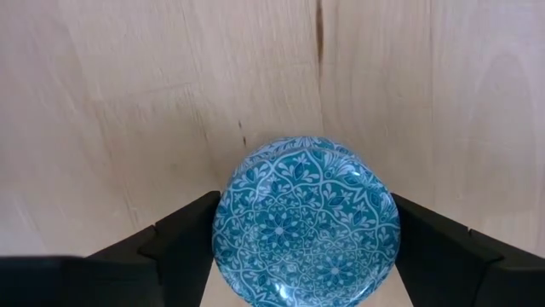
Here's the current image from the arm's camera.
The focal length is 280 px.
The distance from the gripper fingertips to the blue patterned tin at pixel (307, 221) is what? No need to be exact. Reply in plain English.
The blue patterned tin at pixel (307, 221) is 25 mm away.
